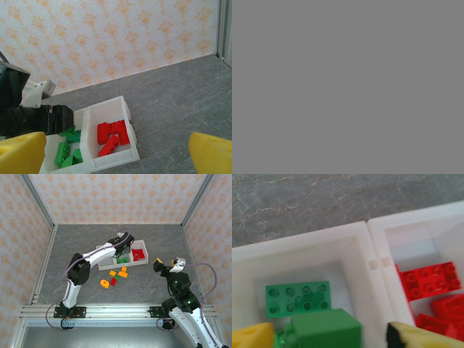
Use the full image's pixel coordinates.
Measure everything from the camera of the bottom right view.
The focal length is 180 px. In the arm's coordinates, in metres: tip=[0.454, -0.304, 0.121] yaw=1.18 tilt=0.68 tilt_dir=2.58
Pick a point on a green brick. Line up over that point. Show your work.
Green brick: pixel (325, 335)
Spot straight below the gripper: (327, 331)
Gap right in the image ≈ -0.001 m
Gap up in the image ≈ -0.002 m
Image right, in the arm's axes = (cos(yaw), sin(yaw)) = (cos(1.18), sin(1.18)) = (0.381, 0.925)
Image up, in the arm's axes = (-sin(yaw), cos(yaw)) = (-0.925, 0.381)
Move = gap right × image right + gap up × image up = -0.001 × (0.381, 0.925) + (-0.002) × (-0.925, 0.381) = (0.001, -0.002) m
Goal = tip + move = (0.454, -0.304) + (0.001, -0.002) = (0.455, -0.306) m
Distance to move = √(0.001² + (-0.002)²) = 0.002 m
Lined up before moving (within 0.02 m)? 0.002 < 0.02, so yes
